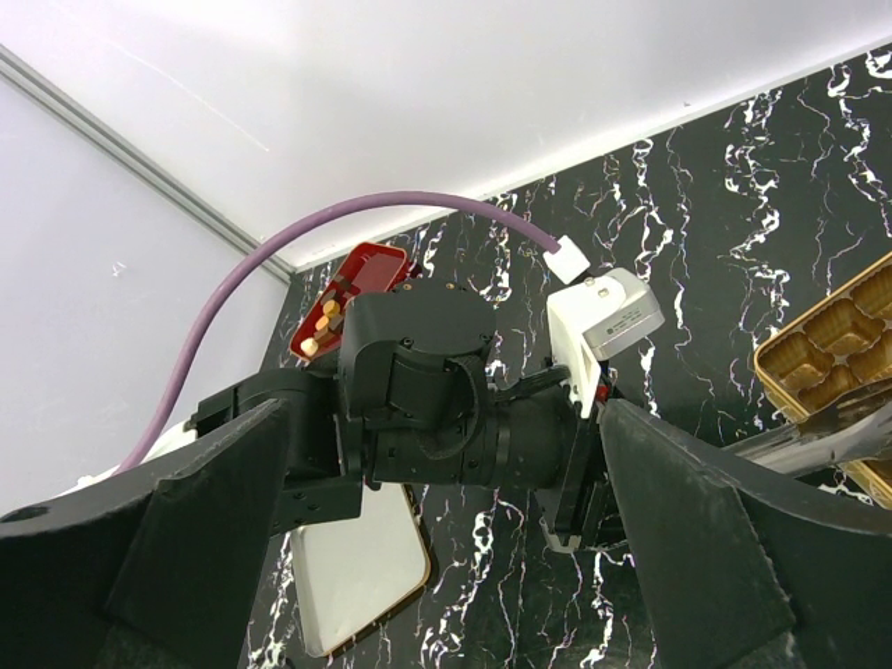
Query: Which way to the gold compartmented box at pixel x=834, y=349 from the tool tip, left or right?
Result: Easy: right.
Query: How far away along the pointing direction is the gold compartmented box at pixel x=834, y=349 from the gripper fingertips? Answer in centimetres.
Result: Roughly 20 cm ahead of the tips.
